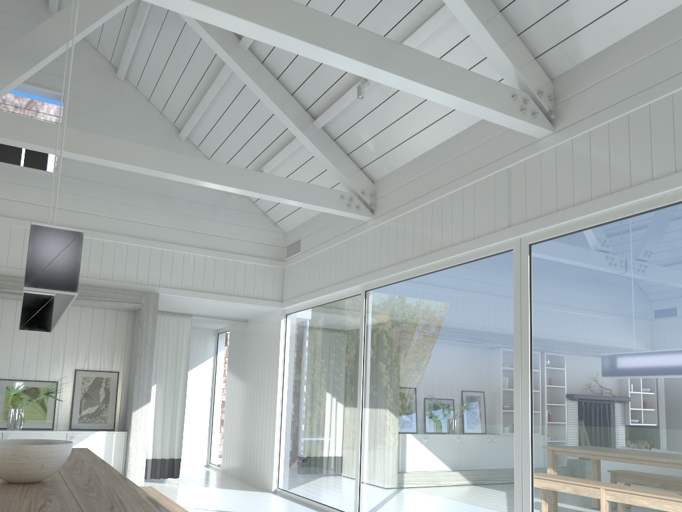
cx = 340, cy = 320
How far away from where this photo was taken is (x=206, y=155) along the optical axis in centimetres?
763

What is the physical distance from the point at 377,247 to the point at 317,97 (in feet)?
5.07

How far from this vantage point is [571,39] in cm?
381

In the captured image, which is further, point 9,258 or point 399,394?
point 9,258

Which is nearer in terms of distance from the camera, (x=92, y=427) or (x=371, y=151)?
(x=371, y=151)

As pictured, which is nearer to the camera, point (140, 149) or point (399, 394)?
point (140, 149)

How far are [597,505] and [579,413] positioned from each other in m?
0.55

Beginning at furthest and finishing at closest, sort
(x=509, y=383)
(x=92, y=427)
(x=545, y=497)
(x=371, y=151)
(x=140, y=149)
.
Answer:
(x=92, y=427) → (x=371, y=151) → (x=140, y=149) → (x=509, y=383) → (x=545, y=497)

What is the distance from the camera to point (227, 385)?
965 cm

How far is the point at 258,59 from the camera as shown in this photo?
18.5ft

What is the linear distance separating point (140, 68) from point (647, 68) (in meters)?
5.60

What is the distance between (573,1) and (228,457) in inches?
303

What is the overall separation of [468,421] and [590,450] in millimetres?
1109

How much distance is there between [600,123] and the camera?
371 cm

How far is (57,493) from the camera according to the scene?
2.51 metres

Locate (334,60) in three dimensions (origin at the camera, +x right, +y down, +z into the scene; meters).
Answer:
(-0.04, -1.45, 3.29)

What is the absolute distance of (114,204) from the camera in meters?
7.02

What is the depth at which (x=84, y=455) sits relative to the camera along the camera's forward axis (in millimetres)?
4066

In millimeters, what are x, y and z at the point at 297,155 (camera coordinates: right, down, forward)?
(-484, -1827, 6512)

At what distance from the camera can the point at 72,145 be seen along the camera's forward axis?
4693 mm

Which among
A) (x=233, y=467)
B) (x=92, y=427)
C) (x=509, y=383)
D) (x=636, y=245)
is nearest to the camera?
(x=636, y=245)

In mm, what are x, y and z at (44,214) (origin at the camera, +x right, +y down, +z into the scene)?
(-3349, -1200, 6642)

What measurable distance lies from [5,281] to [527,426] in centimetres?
552
